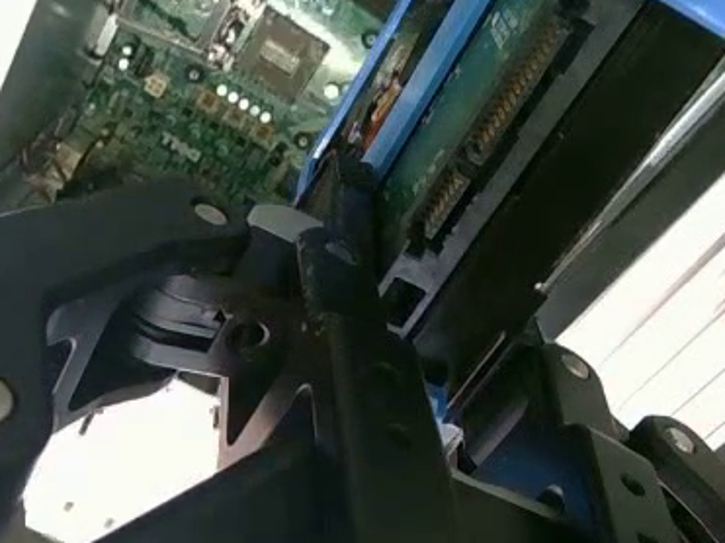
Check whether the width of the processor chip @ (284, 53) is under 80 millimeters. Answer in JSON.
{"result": true}
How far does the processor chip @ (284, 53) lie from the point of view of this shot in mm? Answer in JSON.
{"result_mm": 443}
